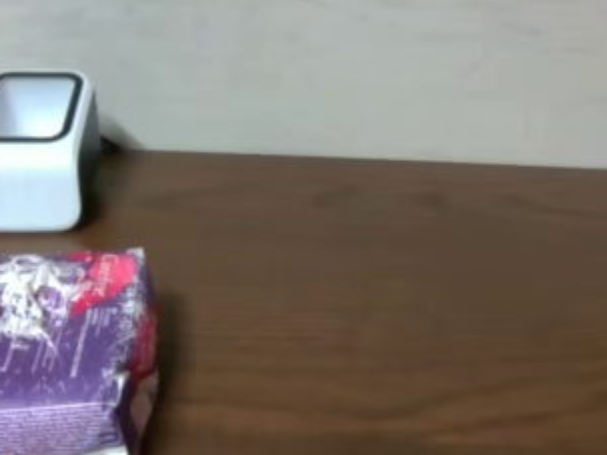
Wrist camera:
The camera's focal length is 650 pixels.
[request] please estimate depth for the spot at pixel 579,151
Measure in millimeters. Reply in plain English.
[reply] Roughly 606 mm from the viewpoint.
[request] How far is the spot at pixel 391,449 to the spot at pixel 343,285? Measure in millimeters. Reply in plain English.
[reply] About 142 mm, straight-line.
[request] what is distance of the spot at pixel 197,331 to the camera
Measure in millimeters. Reply in plain English.
[reply] About 384 mm.
[request] Which sits in front relative to the camera, the spot at pixel 391,449 or the spot at pixel 343,285? Reply in plain English.
[reply] The spot at pixel 391,449 is closer.
[request] Not the pixel distance, the real one: how far is the spot at pixel 451,45 from the spot at pixel 469,325? Measure in millimeters. Reply in plain English.
[reply] Estimated: 280 mm.
[request] Would you say the spot at pixel 369,335 or the spot at pixel 451,45 is farther from the camera? Reply in plain English.
[reply] Probably the spot at pixel 451,45.
[request] Could you estimate how far the spot at pixel 469,325 is from the camera? Measure in millimeters. Reply in plain English.
[reply] Estimated at 393 mm.
